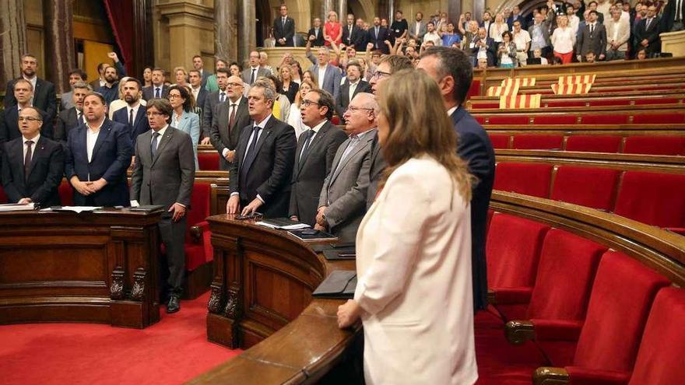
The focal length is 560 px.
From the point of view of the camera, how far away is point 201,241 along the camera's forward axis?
12.5 ft

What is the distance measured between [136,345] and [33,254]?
2.96ft

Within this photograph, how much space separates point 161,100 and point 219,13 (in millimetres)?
6416

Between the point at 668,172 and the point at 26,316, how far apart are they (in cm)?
346

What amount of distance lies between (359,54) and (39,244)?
7883mm

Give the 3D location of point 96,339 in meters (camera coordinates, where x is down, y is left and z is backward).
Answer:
(0.77, 1.30, -2.96)

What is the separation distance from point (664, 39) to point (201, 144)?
7.17m

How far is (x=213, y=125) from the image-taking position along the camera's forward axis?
4488 millimetres

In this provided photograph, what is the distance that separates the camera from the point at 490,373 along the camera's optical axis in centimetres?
156

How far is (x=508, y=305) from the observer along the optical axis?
78.5 inches

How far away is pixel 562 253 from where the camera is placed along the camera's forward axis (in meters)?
1.83

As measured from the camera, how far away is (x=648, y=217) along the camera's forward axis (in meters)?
2.53

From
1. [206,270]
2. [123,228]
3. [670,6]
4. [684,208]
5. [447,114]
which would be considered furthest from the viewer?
[670,6]

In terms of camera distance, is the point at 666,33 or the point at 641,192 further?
the point at 666,33

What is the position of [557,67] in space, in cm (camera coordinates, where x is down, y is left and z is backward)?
(-197, -339, -883)

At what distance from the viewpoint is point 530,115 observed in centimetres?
516

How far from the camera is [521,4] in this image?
14.5 m

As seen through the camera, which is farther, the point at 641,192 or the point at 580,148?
the point at 580,148

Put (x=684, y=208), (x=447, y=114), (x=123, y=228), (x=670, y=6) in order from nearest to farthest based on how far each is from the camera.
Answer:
(x=447, y=114) → (x=684, y=208) → (x=123, y=228) → (x=670, y=6)

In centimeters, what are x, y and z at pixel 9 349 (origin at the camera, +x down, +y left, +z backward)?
(79, 167, -282)

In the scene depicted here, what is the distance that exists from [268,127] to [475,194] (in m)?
1.93

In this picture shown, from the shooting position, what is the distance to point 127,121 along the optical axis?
4.49 m
